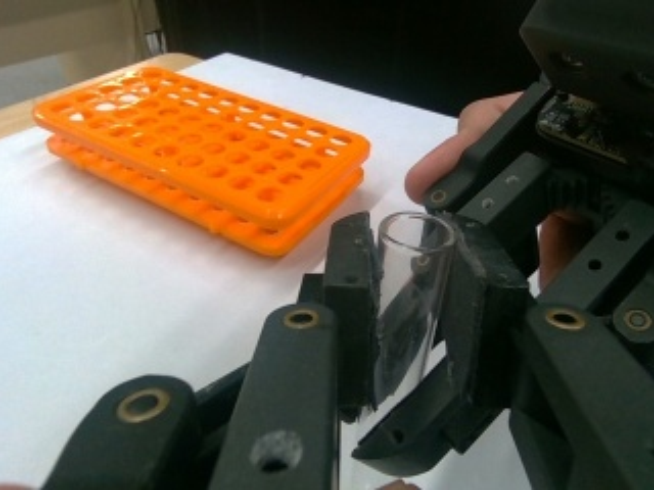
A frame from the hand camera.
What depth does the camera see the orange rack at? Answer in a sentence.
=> From the look of it, the orange rack is 30.2 cm from the camera.
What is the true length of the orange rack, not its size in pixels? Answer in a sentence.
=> Taking its longest dimension, the orange rack measures about 24.8 cm.
